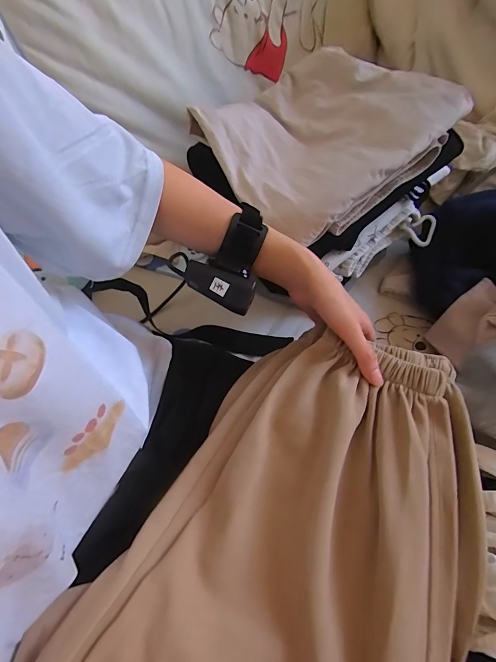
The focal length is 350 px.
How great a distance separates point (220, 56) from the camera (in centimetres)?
51.6

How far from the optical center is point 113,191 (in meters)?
0.274

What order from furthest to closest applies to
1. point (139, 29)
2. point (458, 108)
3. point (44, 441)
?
point (139, 29), point (458, 108), point (44, 441)

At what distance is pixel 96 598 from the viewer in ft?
0.874

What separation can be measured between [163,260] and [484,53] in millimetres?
561

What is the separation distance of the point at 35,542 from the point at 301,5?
0.752m

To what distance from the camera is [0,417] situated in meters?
0.182

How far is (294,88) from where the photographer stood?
455 mm

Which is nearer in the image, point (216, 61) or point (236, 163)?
point (236, 163)

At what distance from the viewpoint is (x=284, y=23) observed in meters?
0.542

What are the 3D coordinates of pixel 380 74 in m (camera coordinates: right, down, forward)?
(0.156, -0.301, 0.414)

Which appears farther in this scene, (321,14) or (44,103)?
(321,14)

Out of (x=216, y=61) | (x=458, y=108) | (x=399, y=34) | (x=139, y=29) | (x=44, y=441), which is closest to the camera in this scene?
(x=44, y=441)

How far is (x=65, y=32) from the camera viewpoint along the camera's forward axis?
384mm

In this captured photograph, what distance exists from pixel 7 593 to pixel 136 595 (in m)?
0.095

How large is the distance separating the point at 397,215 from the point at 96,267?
1.262ft

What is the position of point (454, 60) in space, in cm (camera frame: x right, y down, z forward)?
(31.7, -41.4, 54.1)

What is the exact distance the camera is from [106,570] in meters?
0.280

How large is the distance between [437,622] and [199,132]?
1.744 ft

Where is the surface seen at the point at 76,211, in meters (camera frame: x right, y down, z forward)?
(-0.120, -0.083, 0.246)

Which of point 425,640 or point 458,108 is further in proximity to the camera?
point 458,108

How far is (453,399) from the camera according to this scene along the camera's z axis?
34.2 cm

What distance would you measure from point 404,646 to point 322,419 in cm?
17.1
